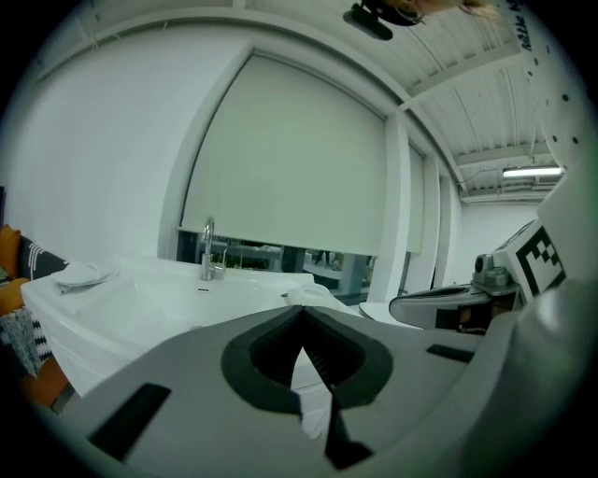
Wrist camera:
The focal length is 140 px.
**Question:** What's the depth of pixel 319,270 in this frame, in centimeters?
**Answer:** 168.9 cm, roughly.

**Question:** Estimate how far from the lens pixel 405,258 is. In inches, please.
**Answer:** It's 71.6 in away.

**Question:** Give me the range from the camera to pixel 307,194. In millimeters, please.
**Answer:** Around 916 mm.

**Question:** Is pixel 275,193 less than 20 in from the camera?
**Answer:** no

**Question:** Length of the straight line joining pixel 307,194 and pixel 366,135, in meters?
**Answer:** Approximately 0.930 m.

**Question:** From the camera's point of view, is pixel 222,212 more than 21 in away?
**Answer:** yes

